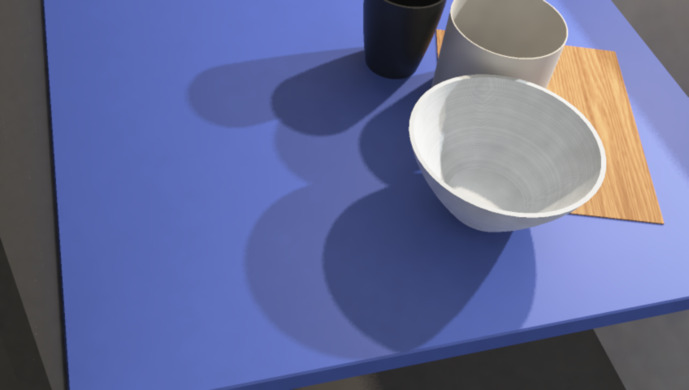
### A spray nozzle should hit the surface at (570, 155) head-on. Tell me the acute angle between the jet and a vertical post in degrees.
Approx. 61°.

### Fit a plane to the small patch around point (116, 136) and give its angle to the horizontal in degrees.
Approx. 0°.

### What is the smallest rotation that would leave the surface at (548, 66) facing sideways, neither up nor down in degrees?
Approx. 1°.

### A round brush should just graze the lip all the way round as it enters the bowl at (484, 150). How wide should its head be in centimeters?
Approx. 19.1 centimeters.

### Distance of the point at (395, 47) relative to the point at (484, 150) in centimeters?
Approx. 16.6 centimeters.

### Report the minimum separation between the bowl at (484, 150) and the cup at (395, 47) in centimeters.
Approx. 9.6 centimeters.

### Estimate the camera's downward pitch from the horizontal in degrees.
Approx. 48°.

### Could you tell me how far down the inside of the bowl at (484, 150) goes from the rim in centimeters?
Approx. 8.9 centimeters.

